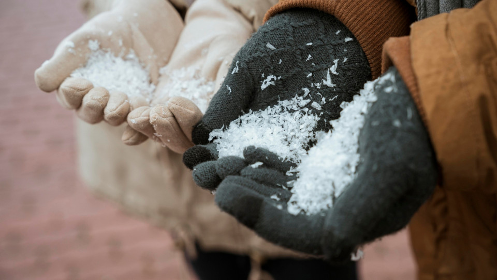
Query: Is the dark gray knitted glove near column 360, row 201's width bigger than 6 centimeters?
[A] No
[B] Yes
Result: B
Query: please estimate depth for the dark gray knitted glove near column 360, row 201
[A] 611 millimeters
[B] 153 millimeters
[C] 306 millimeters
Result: C
